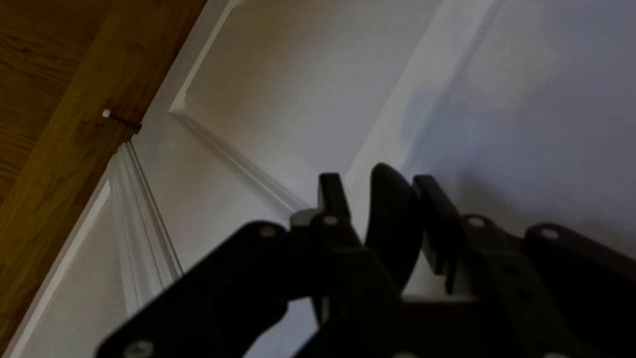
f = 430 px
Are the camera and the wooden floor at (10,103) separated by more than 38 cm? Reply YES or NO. YES
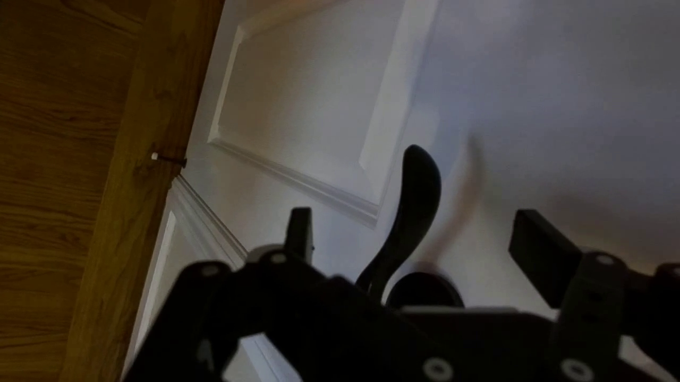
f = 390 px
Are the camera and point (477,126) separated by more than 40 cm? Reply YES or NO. NO
